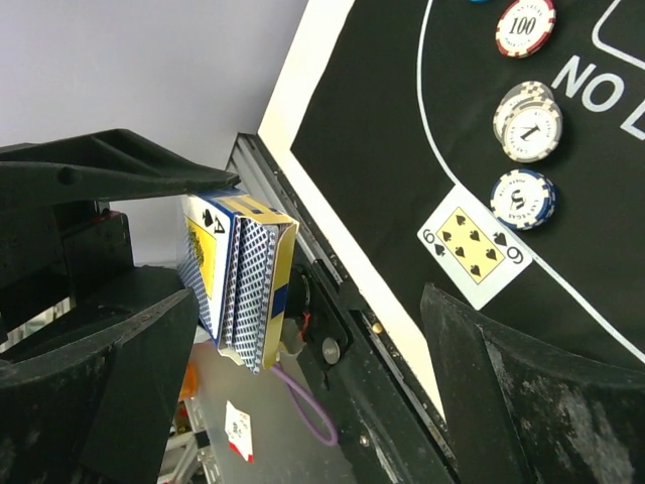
Work out how far the deck box near (237, 277) is from the camera's viewpoint. Measure in inches. No need to be exact. Leave out the unit. 7
Work out how far the spot at (329, 396) is from the camera's viewpoint. Measure in inches. No need to be exact. Leave out the unit. 18
Work out how far the spot at (475, 340) is from the camera's viewpoint. Measure in inches. No need to be exact. Leave out the unit. 4
